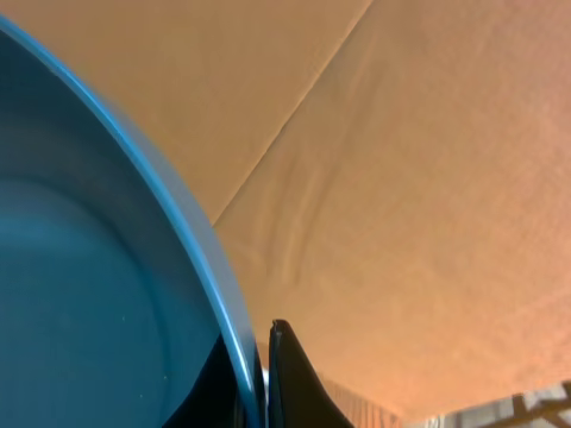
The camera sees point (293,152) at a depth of 0.313 m.
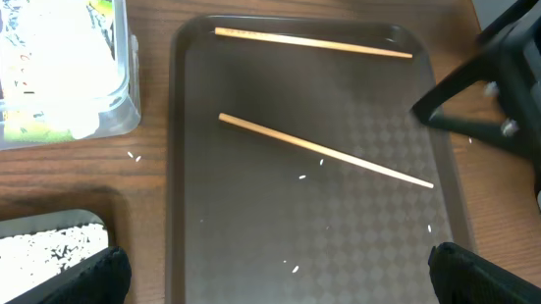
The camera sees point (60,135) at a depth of 0.290 m.
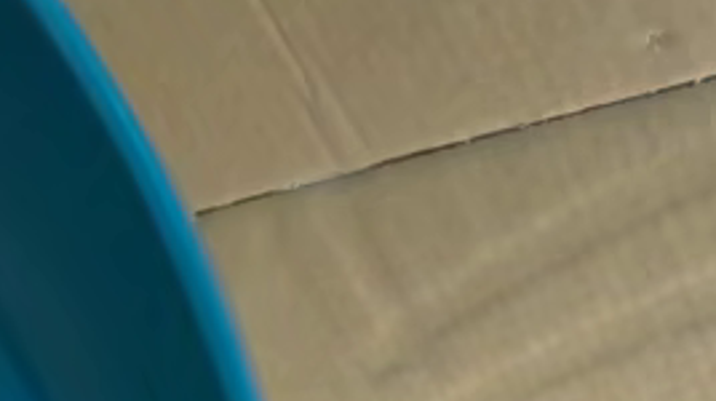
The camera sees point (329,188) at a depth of 0.263 m.
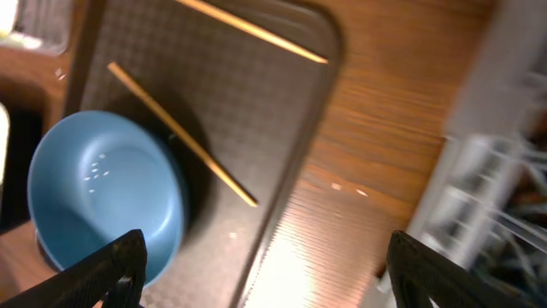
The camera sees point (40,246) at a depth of 0.396 m.
